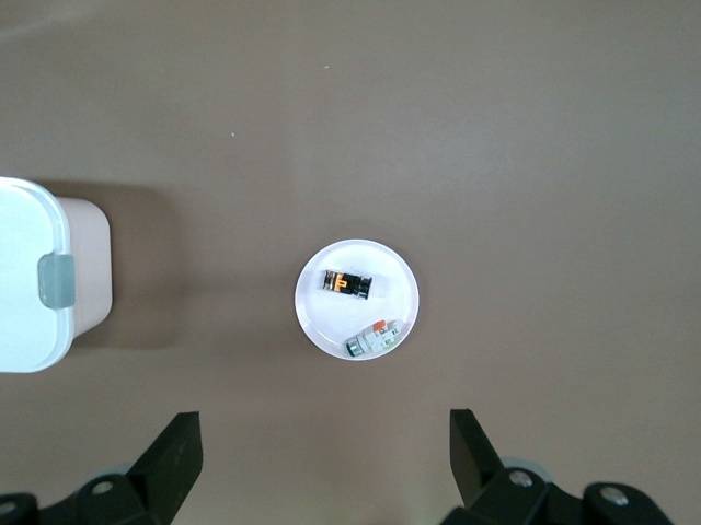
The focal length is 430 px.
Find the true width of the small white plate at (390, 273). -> 18.6 cm
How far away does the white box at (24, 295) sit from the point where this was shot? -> 50.8 cm
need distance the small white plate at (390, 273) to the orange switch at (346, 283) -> 7.1 cm
